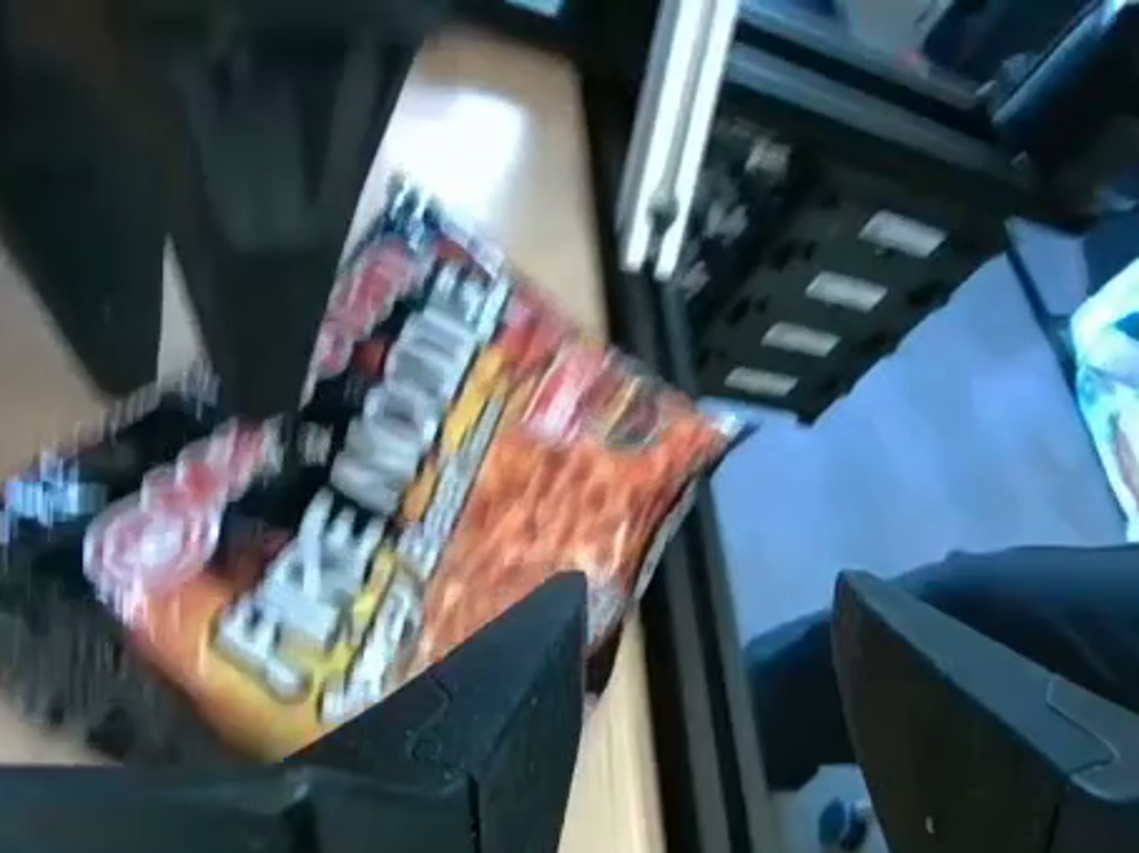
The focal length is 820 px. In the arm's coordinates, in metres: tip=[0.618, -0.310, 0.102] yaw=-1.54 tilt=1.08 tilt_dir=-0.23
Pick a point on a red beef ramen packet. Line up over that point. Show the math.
Red beef ramen packet: pixel (304, 548)
Going straight down, the gripper lands at: (494, 790)
Gap right in the image ~ -0.051 m
Gap up in the image ~ 0.031 m
Image right, in the arm's axes = (cos(yaw), sin(yaw)) = (cos(-1.54), sin(-1.54)) = (0.031, -1.000)
Image up, in the arm's axes = (-sin(yaw), cos(yaw)) = (1.000, 0.031)
Move = gap right * image right + gap up * image up = -0.051 * (0.031, -1.000) + 0.031 * (1.000, 0.031) = (0.029, 0.052) m
New position = tip + move = (0.618, -0.310) + (0.029, 0.052) = (0.647, -0.258) m
Distance to move = sqrt(0.029**2 + 0.052**2) = 0.060 m
Lined up before the move (within 0.02 m)? 0.060 >= 0.02, so no
